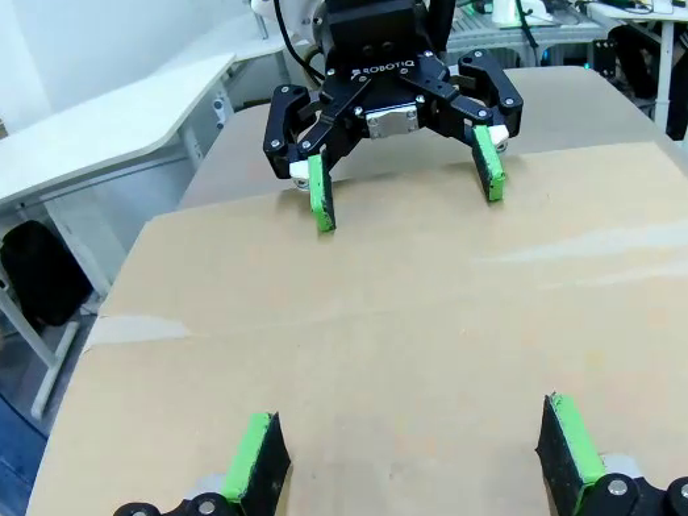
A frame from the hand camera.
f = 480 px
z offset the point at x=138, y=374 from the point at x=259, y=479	2.9 inches
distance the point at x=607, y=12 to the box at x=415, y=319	70.4 inches
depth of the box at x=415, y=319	7.6 inches
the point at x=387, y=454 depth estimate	5.5 inches
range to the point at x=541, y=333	6.4 inches
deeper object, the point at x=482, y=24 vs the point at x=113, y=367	the point at x=482, y=24
